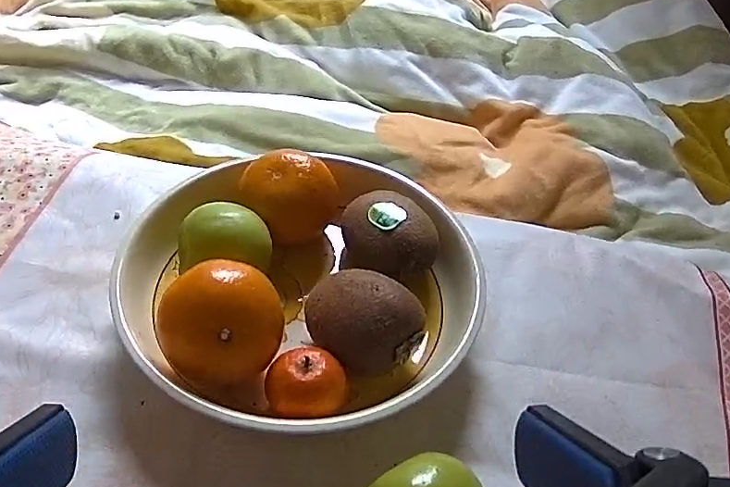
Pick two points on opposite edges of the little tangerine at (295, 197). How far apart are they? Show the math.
Actual span ≈ 5.7 cm
Opposite edges: (261, 156), (323, 230)
Apparent span = sqrt((323 - 261)^2 + (230 - 156)^2) = 97 px
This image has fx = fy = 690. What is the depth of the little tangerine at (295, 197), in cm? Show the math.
Distance = focal length * actual span / apparent span = 690 * 5.7 / 97 = 40.5 cm
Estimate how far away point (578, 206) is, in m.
0.710
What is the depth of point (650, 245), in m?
0.657
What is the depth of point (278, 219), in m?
0.392
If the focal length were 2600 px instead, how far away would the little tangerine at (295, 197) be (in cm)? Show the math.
Distance = focal length * actual span / apparent span = 2600 * 5.7 / 97 = 152.8 cm
